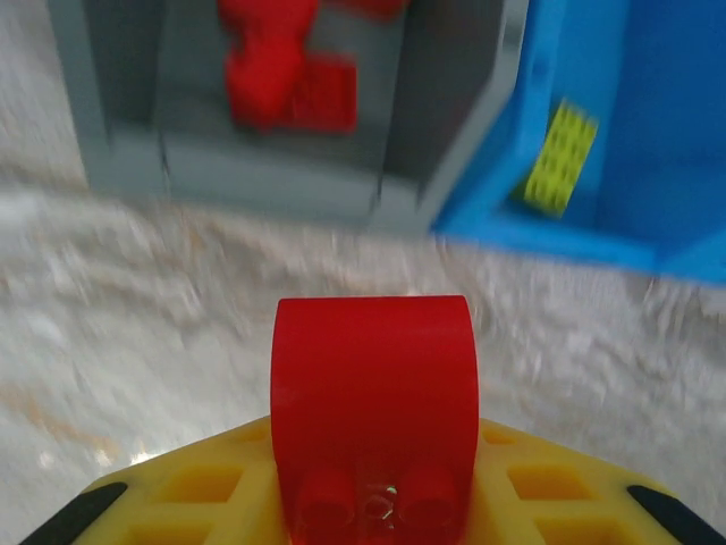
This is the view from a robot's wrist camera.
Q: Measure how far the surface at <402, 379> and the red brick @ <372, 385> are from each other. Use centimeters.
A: 0.5
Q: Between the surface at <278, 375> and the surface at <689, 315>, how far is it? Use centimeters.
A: 38.6
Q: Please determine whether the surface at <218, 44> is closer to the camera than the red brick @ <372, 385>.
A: no
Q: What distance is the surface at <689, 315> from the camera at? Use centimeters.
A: 34.6
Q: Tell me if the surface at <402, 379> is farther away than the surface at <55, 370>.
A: no
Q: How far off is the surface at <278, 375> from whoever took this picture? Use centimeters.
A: 6.7
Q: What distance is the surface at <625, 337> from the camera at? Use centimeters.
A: 33.1
